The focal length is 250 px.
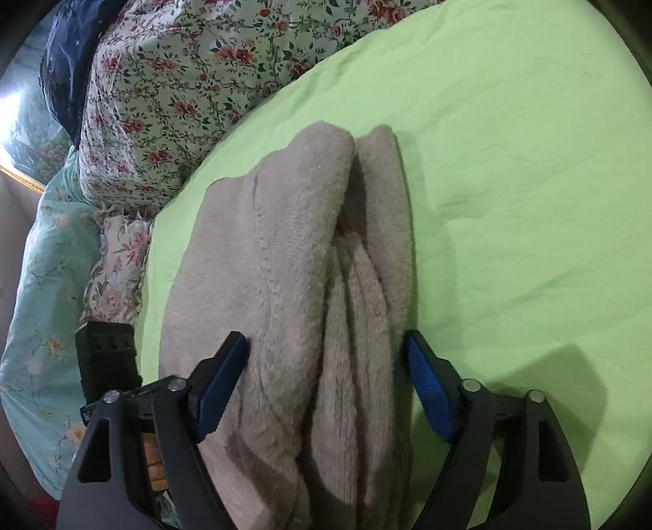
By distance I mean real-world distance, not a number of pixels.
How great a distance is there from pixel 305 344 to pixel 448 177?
0.349 ft

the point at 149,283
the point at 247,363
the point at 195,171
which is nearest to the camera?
the point at 247,363

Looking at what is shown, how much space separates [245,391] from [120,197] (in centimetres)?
75.6

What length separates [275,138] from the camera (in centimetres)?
26.0

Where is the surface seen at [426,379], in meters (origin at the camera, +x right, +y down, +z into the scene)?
(0.037, 0.041, 0.079)

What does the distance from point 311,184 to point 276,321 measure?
0.066 metres

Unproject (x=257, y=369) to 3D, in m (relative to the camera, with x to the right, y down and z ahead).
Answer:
(-0.029, 0.044, 0.099)

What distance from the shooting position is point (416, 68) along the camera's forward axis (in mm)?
144

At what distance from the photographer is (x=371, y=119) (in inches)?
6.50

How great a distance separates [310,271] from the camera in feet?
0.340

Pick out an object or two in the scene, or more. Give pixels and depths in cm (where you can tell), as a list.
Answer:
- garment (285, 260): 11.4 cm
- pale blue floral cover (45, 260)
- floral quilt (170, 89): 26.1 cm

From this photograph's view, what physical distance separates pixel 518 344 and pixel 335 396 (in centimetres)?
7.5

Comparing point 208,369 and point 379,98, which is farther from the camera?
point 379,98

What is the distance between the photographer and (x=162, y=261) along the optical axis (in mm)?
455

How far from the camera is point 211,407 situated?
0.070 metres

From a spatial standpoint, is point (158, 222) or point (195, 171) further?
point (158, 222)

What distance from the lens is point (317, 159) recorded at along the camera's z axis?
12.2cm

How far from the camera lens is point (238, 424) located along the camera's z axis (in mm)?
90
